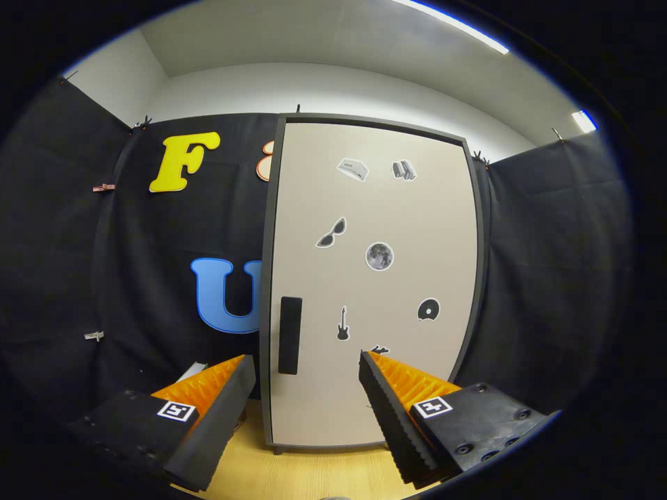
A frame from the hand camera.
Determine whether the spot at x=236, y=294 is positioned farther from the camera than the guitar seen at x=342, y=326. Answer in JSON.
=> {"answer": true}
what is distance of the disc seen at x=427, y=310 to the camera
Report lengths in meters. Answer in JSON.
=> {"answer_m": 0.327}
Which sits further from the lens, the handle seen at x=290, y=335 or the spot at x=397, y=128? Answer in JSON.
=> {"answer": "spot at x=397, y=128"}
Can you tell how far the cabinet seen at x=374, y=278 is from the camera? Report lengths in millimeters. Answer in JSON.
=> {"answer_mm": 324}
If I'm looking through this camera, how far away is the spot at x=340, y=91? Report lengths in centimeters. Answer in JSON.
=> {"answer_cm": 105.3}
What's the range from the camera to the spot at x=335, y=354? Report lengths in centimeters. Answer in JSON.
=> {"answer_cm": 30.9}
